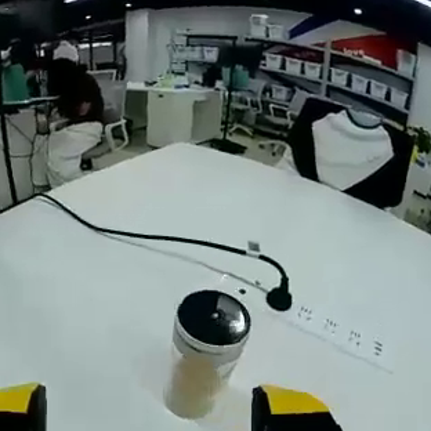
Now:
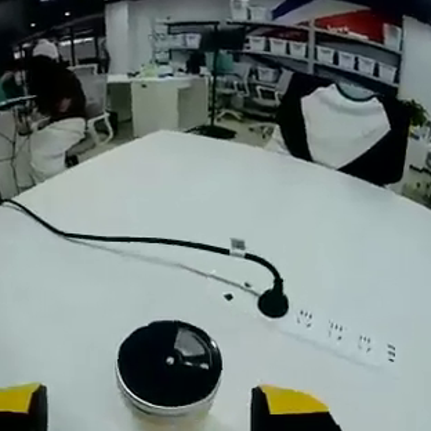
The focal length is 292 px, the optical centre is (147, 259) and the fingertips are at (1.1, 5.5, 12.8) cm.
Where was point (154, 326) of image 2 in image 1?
[195, 295]
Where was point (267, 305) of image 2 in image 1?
[274, 300]
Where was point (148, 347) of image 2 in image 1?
[192, 309]
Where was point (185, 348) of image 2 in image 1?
[230, 306]
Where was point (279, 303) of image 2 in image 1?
[284, 299]
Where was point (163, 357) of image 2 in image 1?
[208, 314]
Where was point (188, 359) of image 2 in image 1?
[232, 313]
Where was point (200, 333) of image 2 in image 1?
[235, 301]
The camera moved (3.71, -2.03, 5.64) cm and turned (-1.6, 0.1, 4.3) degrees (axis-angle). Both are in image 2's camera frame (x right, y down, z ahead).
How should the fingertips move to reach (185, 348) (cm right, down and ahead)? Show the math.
Match in image 1: (230, 306)
Lens distortion: small
Without the rotation = (230, 306) rotated by (1.6, -0.1, -4.3) degrees = (232, 291)
Parallax in y = 291 − 348 = -57 px
Pixels from centre = 291 − 259 = 32 px
Depth = (focal length × move down − pixels from centre × move ahead) / parallax = (292 × (-2.03) − 32 × 5.64) / (-57) = (-592.76 − 180.48) / (-57) = -773.24 / (-57) = 13.6 cm
Right of the camera ≈ 1.8 cm
Down from the camera ≈ 4.4 cm
Offset = (right, down, depth) − fingertips = (1.8, 4.4, 13.6) − (1.1, 5.5, 12.8) = (0.7, -1.1, 0.8) cm
Would the fingertips close on that exact spot? maybe
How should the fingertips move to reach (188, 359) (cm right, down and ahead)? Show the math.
Match in image 1: (232, 313)
Lens distortion: small
Without the rotation = (232, 313) rotated by (1.6, -0.1, -4.3) degrees = (235, 298)
Parallax in y = 298 − 359 = -61 px
Pixels from centre = 298 − 259 = 39 px
Depth = (focal length × move down − pixels from centre × move ahead) / parallax = (292 × (-2.03) − 39 × 5.64) / (-61) = (-592.76 − 219.96) / (-61) = -812.72 / (-61) = 13.3 cm
Right of the camera ≈ 2.0 cm
Down from the camera ≈ 4.8 cm
Offset = (right, down, depth) − fingertips = (2.0, 4.8, 13.3) − (1.1, 5.5, 12.8) = (0.9, -0.7, 0.5) cm
Would the fingertips close on that exact spot? maybe
